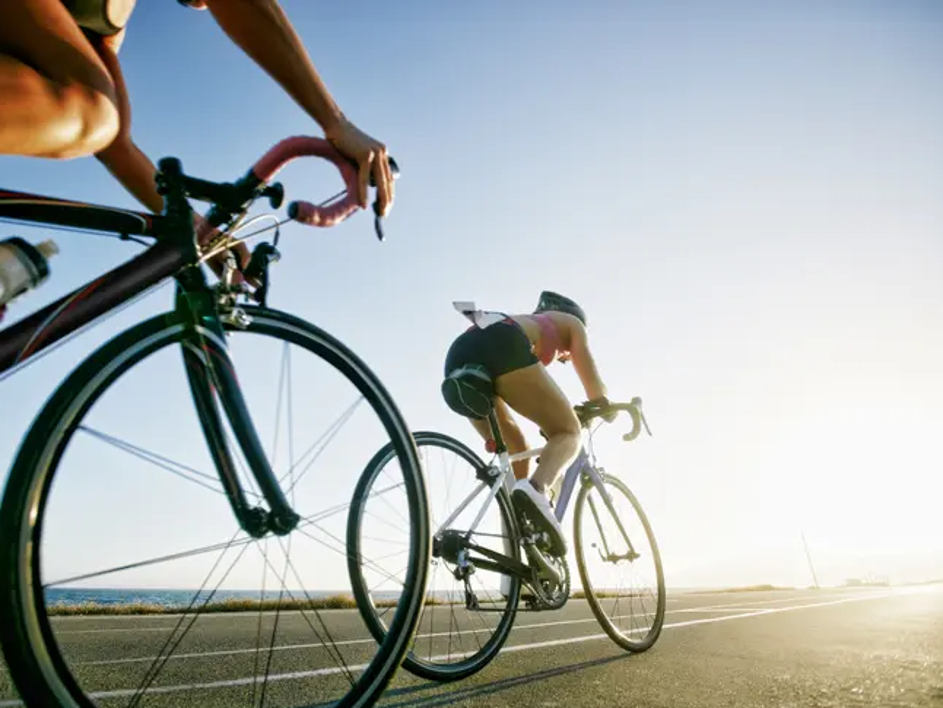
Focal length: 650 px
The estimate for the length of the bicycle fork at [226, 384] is 35 cm.
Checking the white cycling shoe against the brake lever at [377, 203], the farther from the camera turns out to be the white cycling shoe.
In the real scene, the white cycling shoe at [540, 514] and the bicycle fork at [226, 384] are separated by 117 cm, point to point.
